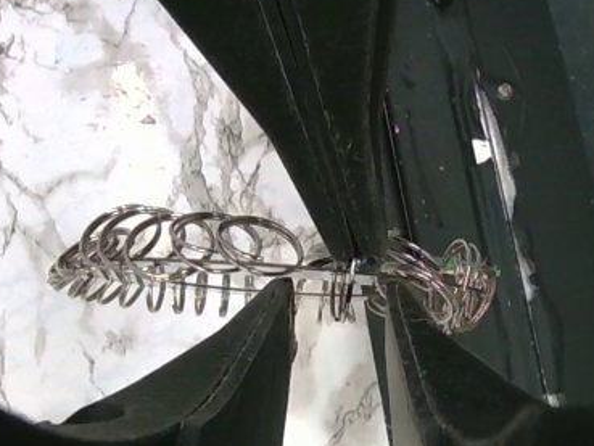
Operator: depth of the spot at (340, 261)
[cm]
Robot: The spot at (340, 261) sits about 14.0 cm away.
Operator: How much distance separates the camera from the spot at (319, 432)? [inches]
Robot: Somewhere near 14.2 in.
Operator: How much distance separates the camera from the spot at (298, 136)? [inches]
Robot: The depth is 4.5 in.
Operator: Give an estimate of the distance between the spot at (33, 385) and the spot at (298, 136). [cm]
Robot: That's roughly 30.5 cm.
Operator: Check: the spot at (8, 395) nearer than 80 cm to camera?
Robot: Yes.
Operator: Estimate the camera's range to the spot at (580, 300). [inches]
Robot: About 14.8 in.
